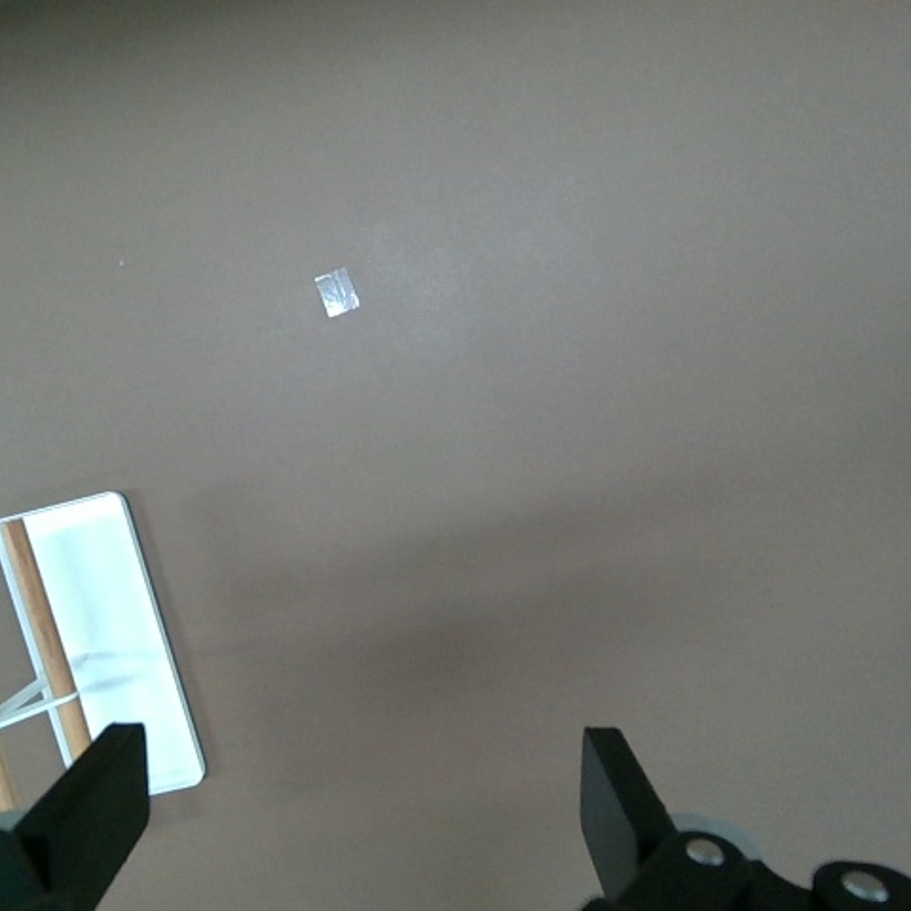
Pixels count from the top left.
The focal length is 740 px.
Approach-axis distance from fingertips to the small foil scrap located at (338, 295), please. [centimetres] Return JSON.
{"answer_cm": 38.7}
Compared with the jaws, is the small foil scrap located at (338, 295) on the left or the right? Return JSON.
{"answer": "left"}
